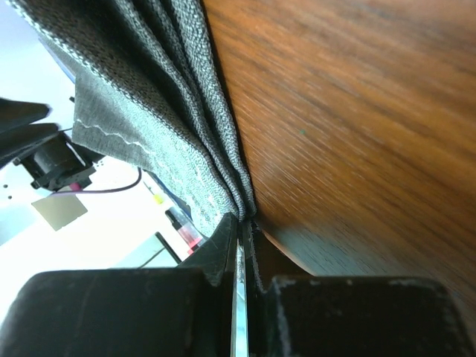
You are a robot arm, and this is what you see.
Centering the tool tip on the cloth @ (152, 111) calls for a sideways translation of 2.8 centimeters left.
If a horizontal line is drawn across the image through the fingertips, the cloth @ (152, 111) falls above it.
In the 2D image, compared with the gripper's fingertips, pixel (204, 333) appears lower.
